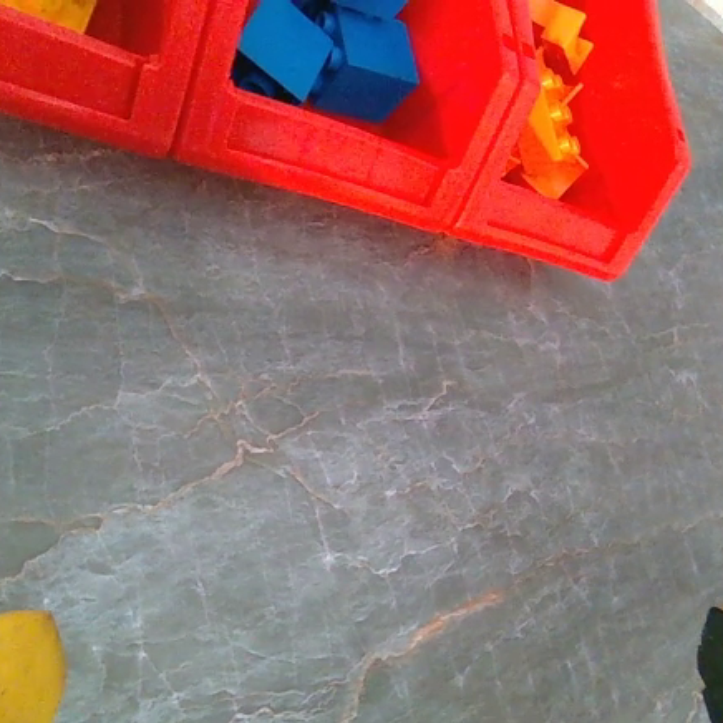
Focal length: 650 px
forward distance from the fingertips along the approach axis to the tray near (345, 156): 0.19 m
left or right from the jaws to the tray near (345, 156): left
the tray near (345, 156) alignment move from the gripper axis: 0.01 m left, 0.05 m up
